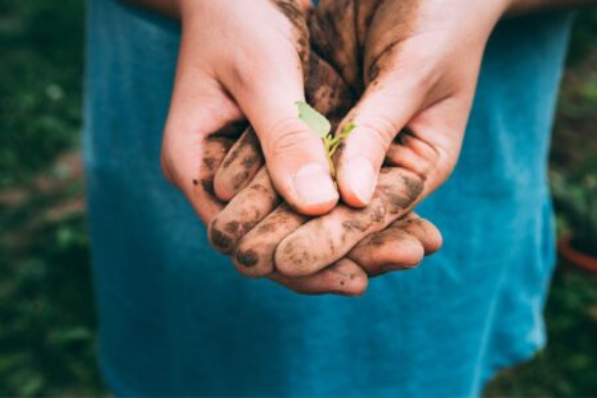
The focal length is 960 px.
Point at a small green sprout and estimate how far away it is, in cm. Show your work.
Location: (323, 130)
Edge pixels: (300, 101), (334, 175)
Size in pixels = √((334 - 300)² + (175 - 101)²) = 81 px
Physical size ≈ 2.6 cm
Distance from the camera = focal length · physical size / size in pixels = 960 · 2.6 / 81 = 30.8 cm
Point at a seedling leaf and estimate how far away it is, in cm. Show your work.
Location: (313, 120)
Edge pixels: (296, 102), (327, 135)
Size in pixels = √((327 - 296)² + (135 - 102)²) = 45 px
Physical size ≈ 1.4 cm
Distance from the camera = focal length · physical size / size in pixels = 960 · 1.4 / 45 = 29.9 cm
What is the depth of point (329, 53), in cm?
34.7
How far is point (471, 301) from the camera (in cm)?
37.5
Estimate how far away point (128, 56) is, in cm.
36.0
